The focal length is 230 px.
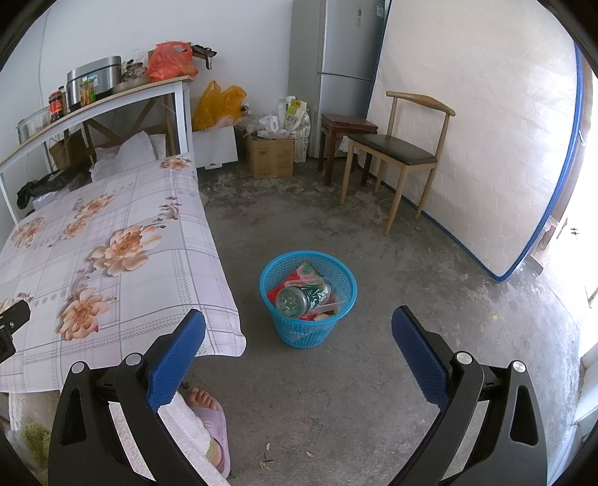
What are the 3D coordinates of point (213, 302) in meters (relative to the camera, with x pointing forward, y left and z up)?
(0.240, 0.095, -0.067)

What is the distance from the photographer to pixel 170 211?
1.131ft

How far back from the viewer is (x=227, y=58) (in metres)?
1.469

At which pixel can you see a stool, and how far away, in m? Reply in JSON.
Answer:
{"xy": [346, 127], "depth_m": 1.238}

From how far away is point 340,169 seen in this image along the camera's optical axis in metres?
1.718

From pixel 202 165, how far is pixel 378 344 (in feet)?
5.112

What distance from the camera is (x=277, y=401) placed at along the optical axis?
0.527 metres

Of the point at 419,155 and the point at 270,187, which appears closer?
the point at 419,155

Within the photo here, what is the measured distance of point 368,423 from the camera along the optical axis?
1.553ft

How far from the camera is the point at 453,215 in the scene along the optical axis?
1.106 m

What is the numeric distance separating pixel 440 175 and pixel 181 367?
1436 millimetres

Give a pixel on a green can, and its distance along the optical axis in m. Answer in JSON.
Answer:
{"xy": [305, 295], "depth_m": 0.481}

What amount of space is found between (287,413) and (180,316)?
0.496 metres

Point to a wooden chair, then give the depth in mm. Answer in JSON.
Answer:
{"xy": [396, 149], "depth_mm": 972}

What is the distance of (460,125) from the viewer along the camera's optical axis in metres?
0.916

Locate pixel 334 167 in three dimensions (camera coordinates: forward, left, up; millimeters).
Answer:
(1731, -279, 591)

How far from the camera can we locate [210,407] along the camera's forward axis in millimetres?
451

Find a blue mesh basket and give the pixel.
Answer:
(337, 314)

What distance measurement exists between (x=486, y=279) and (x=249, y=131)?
5.686ft

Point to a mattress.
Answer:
[487,149]

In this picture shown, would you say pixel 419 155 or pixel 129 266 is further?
pixel 419 155

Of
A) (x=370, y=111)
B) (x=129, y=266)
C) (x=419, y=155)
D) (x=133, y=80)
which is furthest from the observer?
(x=370, y=111)
